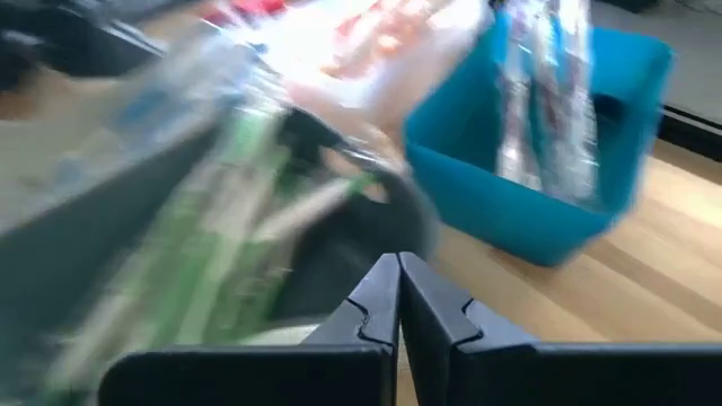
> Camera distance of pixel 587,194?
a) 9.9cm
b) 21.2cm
b)
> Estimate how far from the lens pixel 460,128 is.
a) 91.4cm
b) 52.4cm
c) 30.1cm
c)
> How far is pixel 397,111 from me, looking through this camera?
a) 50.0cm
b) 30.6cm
b)
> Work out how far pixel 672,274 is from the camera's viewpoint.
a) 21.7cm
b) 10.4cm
a)
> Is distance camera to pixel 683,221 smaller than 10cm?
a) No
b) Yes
a)
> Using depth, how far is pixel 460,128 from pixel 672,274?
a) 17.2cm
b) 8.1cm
a)
